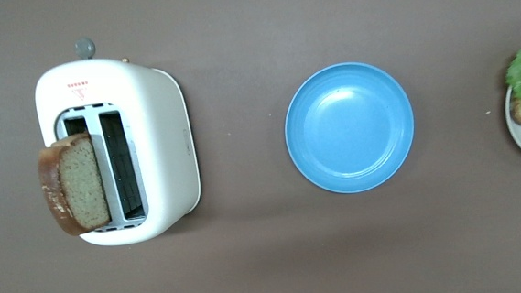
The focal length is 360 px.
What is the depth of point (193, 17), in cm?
53.4
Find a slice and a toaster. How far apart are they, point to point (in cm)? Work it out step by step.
Slice: at (70, 177), depth ≈ 37.1 cm
Toaster: at (129, 104), depth ≈ 40.5 cm
Gap in the image plane ≈ 9.7 cm
Depth gap = 40.5 - 37.1 = 3.4 cm
Straight-line distance = sqrt(gap in the image plane^2 + depth gap^2) = sqrt(9.7^2 + 3.4^2) = 10.3 cm
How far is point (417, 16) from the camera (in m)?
0.535
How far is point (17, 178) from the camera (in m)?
0.586
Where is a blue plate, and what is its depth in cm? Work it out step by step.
Pixel: (349, 123)
Edges: (349, 63), (349, 192)
Apparent size = 192 - 63 = 129 px
Actual size ≈ 19.9 cm
Depth = focal length * actual size / apparent size = 360 * 19.9 / 129 = 55.5 cm
